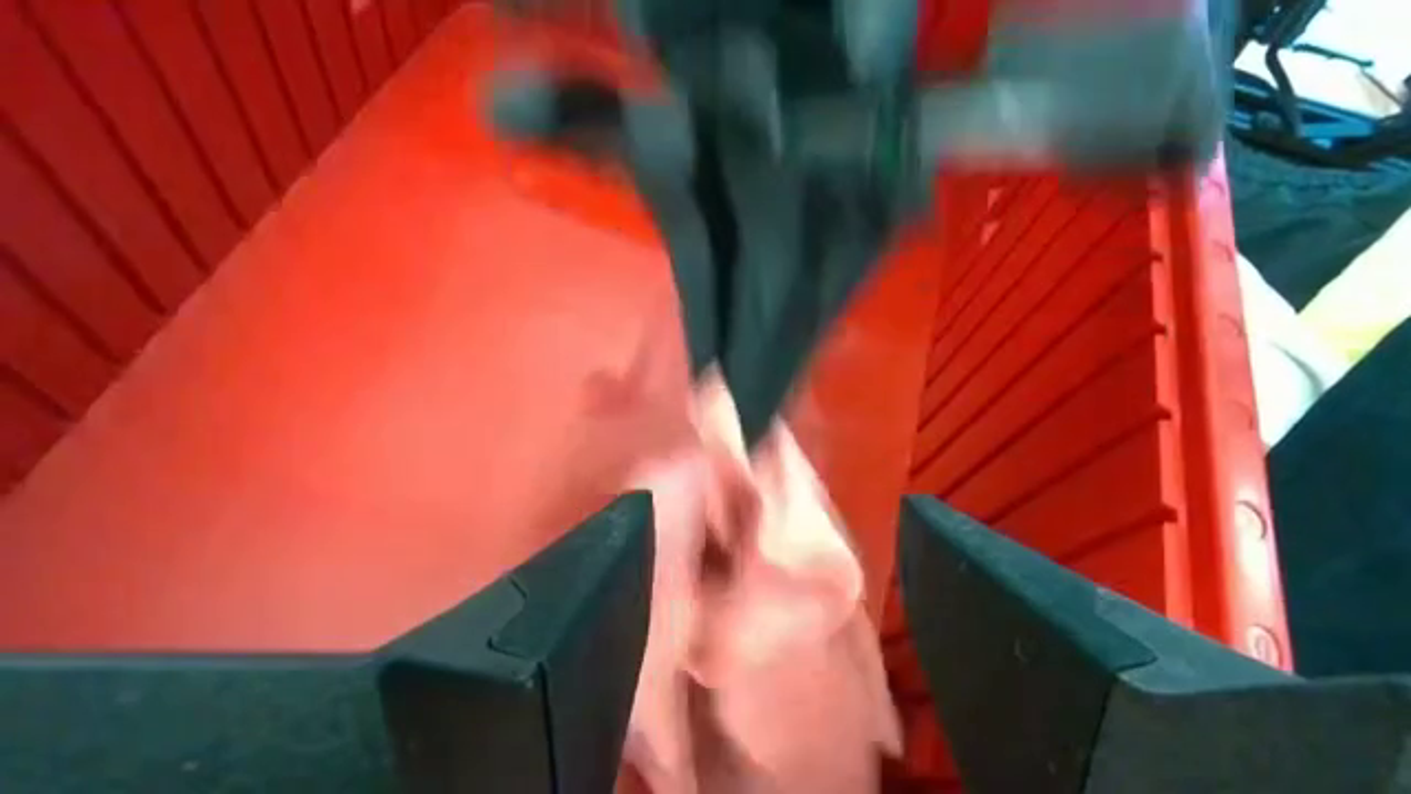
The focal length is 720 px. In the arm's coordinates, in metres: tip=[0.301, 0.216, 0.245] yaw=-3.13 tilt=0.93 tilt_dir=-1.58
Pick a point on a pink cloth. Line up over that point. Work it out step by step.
Pink cloth: at (761, 709)
Going straight down, the gripper lands at: (728, 709)
Offset right in the image ~ 0.011 m
Offset up in the image ~ 0.001 m
Image right, in the arm's axes = (cos(yaw), sin(yaw)) = (cos(-3.13), sin(-3.13)) = (-1.000, -0.012)
Image up, in the arm's axes = (-sin(yaw), cos(yaw)) = (0.012, -1.000)
Move = offset right * image right + offset up * image up = 0.011 * (-1.000, -0.012) + 0.001 * (0.012, -1.000) = (-0.011, -0.001) m
New position = tip + move = (0.301, 0.216) + (-0.011, -0.001) = (0.290, 0.215) m
Length of the move = sqrt((-0.011)**2 + (-0.001)**2) = 0.011 m
Lined up before moving (within 0.02 m)? 0.011 < 0.02, so yes
